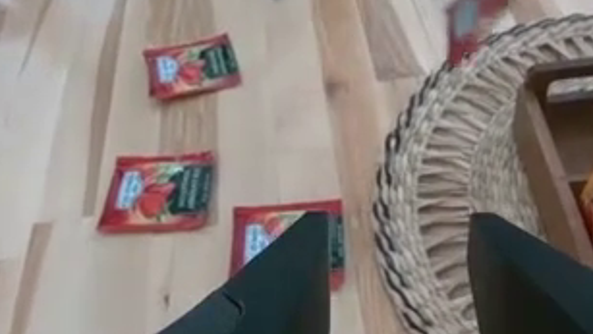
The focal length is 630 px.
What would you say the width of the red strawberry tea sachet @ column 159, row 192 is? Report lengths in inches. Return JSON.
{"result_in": 3.0}
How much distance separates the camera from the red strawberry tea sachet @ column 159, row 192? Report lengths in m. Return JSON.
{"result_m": 0.450}
